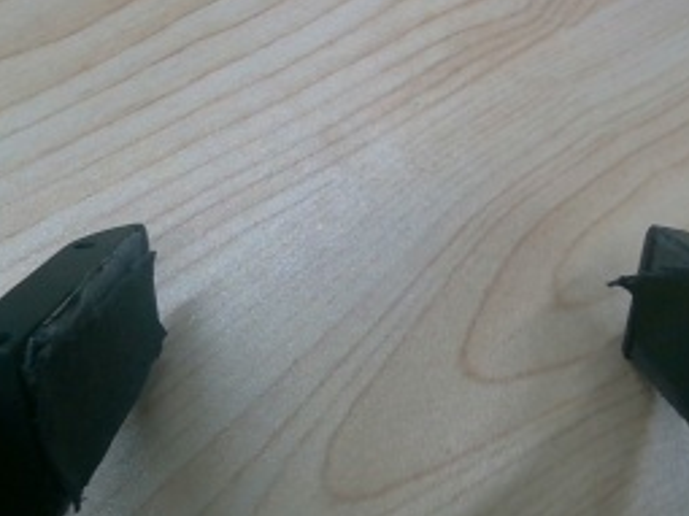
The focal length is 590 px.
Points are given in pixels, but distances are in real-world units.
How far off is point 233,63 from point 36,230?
5.4 cm

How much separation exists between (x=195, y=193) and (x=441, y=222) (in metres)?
0.048

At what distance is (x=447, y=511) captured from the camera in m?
0.091

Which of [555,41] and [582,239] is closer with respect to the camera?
[582,239]

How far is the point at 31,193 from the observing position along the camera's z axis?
116 mm

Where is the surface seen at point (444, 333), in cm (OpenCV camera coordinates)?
(1.8, 1.3, 10.3)

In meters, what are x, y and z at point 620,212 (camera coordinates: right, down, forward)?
(0.053, -0.009, 0.113)

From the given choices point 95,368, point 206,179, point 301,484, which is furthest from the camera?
point 206,179

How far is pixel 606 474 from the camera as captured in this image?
93 millimetres

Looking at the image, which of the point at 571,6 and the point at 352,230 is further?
the point at 571,6

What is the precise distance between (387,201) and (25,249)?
6.9 cm

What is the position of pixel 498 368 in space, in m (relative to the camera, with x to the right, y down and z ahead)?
(0.027, 0.019, 0.100)

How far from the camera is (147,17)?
136 millimetres

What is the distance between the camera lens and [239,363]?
0.101m

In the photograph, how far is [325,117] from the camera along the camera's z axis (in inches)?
4.84

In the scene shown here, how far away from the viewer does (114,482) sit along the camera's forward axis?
0.093 metres

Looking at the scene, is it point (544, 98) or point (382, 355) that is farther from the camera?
point (544, 98)

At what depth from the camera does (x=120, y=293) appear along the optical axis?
7.8 cm

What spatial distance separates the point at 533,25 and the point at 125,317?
0.359 ft

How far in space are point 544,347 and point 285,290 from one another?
47 mm

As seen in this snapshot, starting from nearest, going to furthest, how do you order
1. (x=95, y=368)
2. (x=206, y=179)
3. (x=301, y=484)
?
(x=95, y=368) < (x=301, y=484) < (x=206, y=179)

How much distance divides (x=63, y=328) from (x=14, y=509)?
0.021 m

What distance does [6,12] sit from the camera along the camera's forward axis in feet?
0.448
